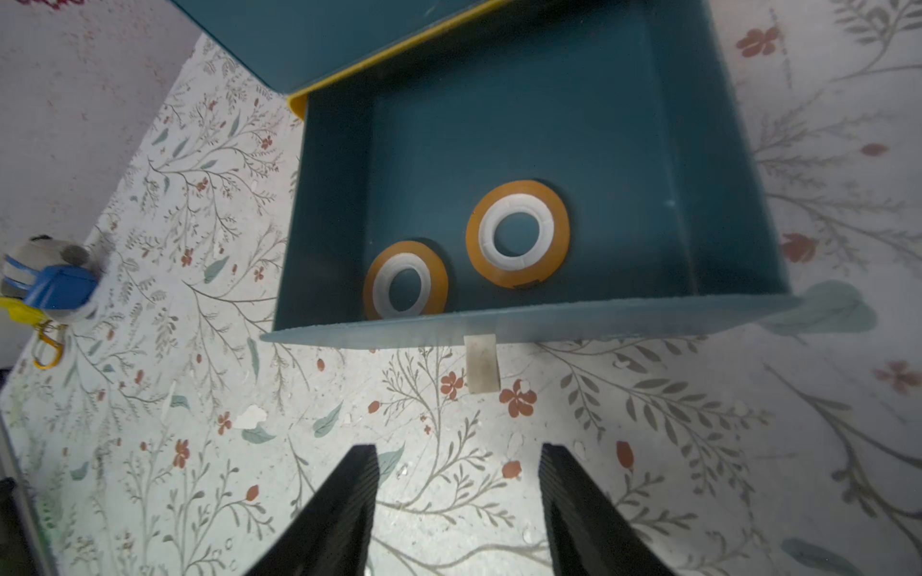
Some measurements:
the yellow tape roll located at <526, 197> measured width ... 6 cm
